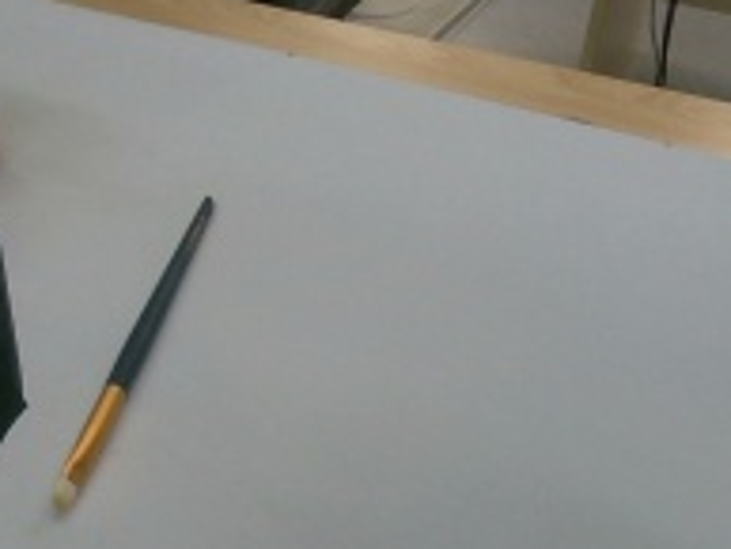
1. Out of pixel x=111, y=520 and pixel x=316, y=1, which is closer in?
pixel x=111, y=520
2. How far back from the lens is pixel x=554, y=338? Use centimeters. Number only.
28.7
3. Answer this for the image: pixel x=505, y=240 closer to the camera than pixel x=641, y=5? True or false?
True
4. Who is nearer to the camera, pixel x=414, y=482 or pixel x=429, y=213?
pixel x=414, y=482
